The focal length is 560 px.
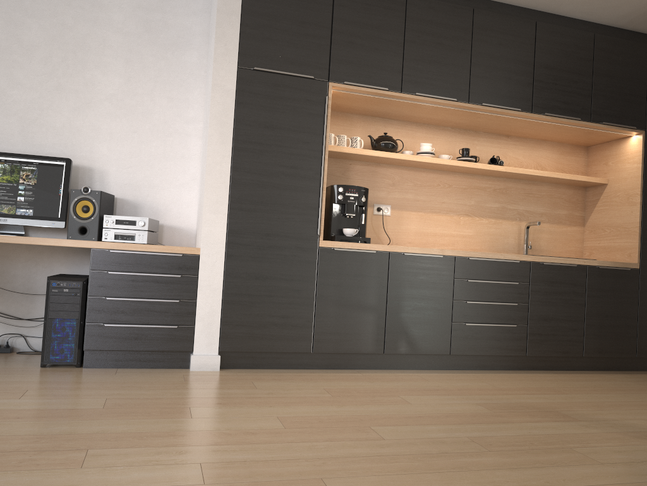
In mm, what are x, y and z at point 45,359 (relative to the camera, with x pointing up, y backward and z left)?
(-672, -3231, 1605)

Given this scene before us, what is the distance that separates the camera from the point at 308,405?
9.05 ft

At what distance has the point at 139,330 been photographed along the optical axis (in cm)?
335

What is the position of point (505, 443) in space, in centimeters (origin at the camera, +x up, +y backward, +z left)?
(-83, -232, -76)

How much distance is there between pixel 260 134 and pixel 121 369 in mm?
1664

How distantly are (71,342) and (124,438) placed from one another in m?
1.38

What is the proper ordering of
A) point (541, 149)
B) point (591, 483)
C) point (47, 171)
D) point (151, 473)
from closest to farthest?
point (151, 473), point (591, 483), point (47, 171), point (541, 149)

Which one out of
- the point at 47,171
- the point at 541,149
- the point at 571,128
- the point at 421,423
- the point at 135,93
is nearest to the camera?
the point at 421,423

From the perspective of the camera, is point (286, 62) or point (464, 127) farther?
point (464, 127)

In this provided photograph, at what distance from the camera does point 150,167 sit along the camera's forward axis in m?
3.95

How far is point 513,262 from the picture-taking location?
160 inches

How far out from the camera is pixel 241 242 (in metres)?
3.52

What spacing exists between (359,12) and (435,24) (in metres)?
0.56

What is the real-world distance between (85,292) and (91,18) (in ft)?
6.31

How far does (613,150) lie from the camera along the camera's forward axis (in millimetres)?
4710

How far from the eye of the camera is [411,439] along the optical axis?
2307 millimetres

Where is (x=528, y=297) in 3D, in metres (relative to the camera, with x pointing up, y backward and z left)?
(-0.40, -4.10, -1.50)

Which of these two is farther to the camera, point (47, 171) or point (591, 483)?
point (47, 171)

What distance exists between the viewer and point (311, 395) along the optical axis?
9.75 feet

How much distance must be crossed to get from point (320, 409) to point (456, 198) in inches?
98.6

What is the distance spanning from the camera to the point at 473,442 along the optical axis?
232 centimetres

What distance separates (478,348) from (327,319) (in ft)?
3.76

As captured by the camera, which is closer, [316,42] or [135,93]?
[316,42]
